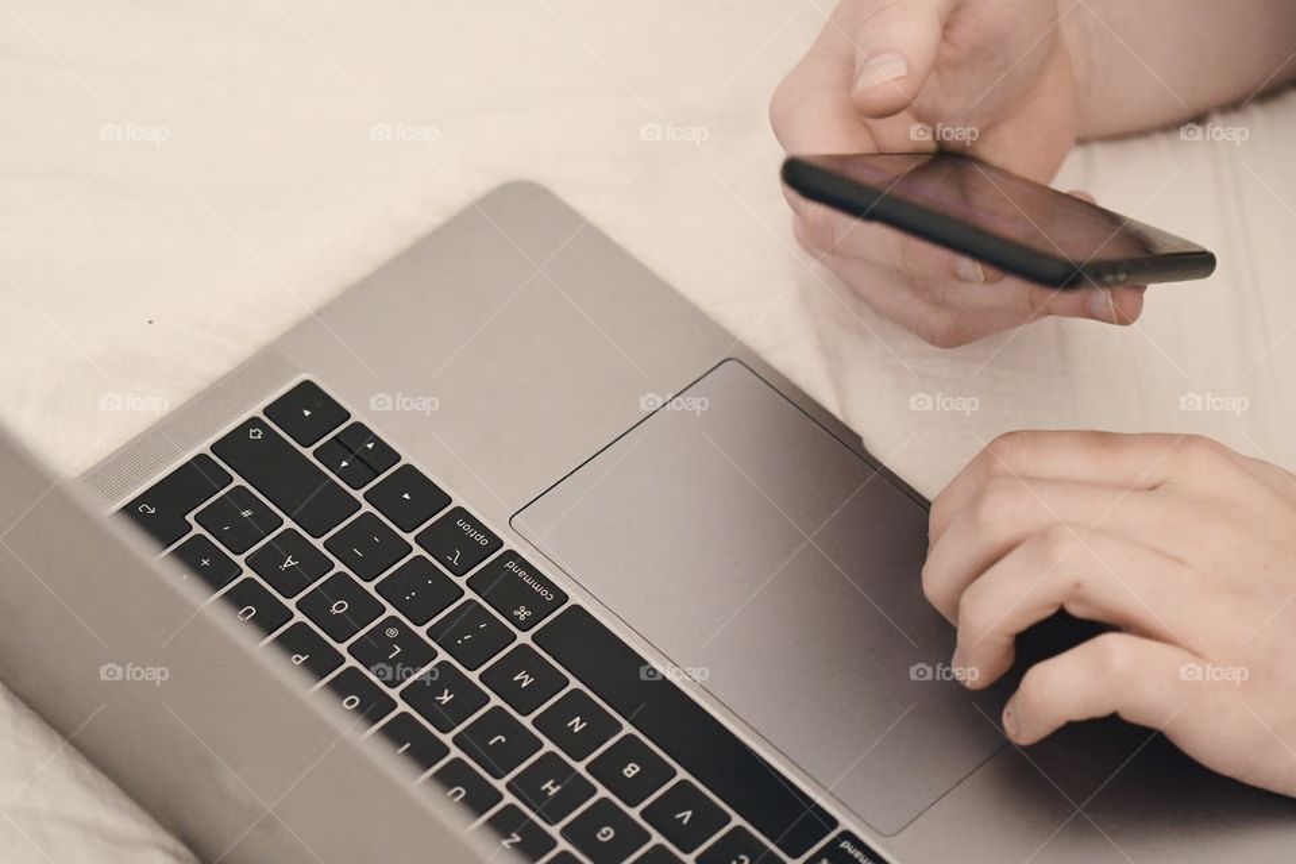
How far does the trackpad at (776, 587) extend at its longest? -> I'd say 13.3 cm.
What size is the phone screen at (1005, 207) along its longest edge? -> 11.4 cm end to end.
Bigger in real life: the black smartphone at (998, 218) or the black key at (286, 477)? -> bigger is the black smartphone
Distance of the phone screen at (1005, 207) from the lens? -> Roughly 58.1 cm.
